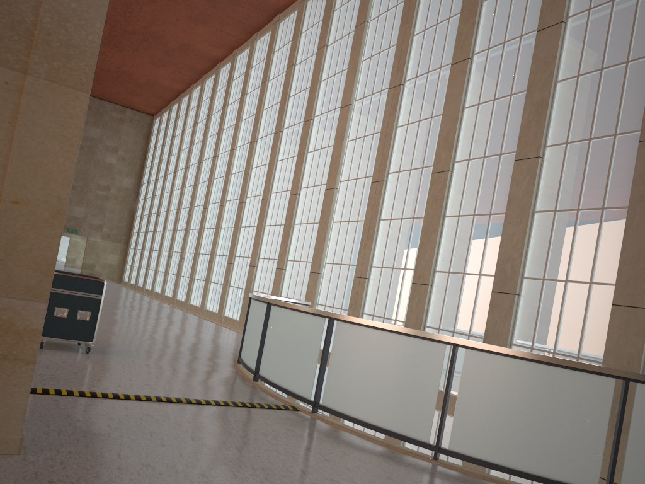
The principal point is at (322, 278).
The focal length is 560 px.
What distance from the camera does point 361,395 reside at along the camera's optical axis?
8.80 meters

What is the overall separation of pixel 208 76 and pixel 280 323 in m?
36.2

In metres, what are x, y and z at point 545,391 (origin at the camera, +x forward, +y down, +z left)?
(7.36, 1.48, -2.95)

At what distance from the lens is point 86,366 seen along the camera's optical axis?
10040 mm

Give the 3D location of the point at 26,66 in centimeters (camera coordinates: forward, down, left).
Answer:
(516, -196, 275)

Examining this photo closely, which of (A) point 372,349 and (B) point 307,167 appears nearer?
(A) point 372,349

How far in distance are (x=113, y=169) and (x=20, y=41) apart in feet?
181

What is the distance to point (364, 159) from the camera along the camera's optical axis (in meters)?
21.3

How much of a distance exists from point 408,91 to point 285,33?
45.6 ft

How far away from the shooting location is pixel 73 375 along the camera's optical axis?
907 cm

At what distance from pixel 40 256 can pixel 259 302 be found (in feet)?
23.7

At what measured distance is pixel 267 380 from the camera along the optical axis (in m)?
10.9

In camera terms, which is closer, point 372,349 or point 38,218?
point 38,218

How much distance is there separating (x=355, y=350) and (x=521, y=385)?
2.66 metres

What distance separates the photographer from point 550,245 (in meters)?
13.4

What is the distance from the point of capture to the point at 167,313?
83.8 feet

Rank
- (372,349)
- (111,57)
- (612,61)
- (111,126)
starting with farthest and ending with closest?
(111,126) > (111,57) > (612,61) > (372,349)

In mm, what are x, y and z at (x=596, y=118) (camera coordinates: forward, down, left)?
(12938, -3707, -6353)

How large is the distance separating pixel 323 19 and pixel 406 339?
2230 cm

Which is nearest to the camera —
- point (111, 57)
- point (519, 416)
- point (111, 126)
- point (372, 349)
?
point (519, 416)

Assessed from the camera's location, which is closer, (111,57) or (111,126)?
(111,57)

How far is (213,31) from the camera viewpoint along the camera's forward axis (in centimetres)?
3532

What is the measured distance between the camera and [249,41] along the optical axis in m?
35.5
